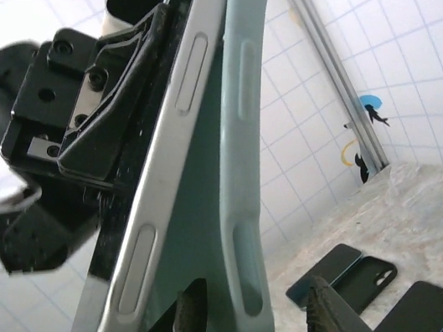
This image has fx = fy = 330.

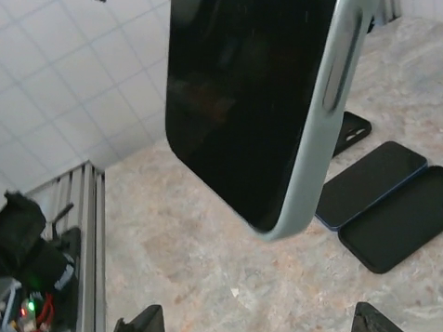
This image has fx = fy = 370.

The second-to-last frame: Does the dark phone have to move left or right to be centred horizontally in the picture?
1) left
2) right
1)
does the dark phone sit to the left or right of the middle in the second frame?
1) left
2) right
2)
